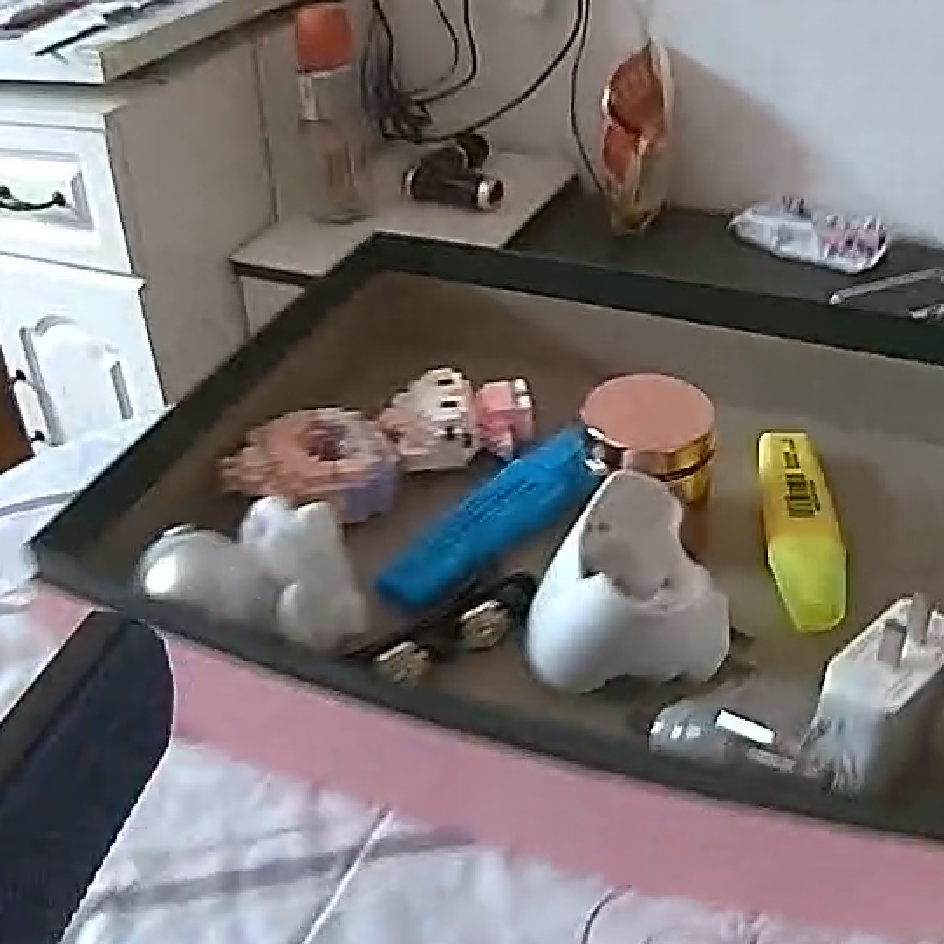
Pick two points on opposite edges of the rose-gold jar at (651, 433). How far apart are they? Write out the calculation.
Physical size ≈ 5.0 cm
Endpoints: (597, 386), (710, 484)
Apparent size = sqrt((710 - 597)^2 + (484 - 386)^2) = 150 px
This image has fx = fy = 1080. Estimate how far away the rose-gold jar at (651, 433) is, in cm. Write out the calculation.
Depth = focal length * physical size / apparent size = 1080 * 5.0 / 150 = 36.0 cm
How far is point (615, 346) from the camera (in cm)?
45.5
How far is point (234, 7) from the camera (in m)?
1.133
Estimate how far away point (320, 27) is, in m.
1.143
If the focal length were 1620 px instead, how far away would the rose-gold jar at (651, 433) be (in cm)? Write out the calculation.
Depth = focal length * physical size / apparent size = 1620 * 5.0 / 150 = 54.0 cm
